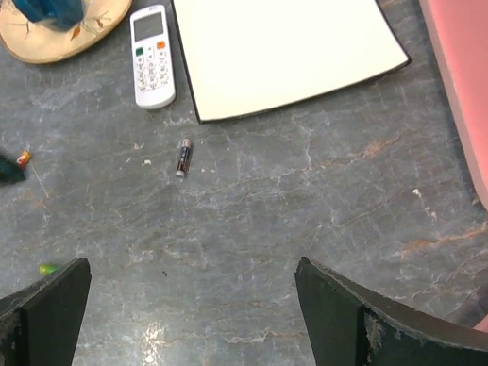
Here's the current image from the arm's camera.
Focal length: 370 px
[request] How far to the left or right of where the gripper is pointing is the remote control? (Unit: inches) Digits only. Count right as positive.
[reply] -1.8
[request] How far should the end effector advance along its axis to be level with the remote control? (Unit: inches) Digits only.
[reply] 13.9
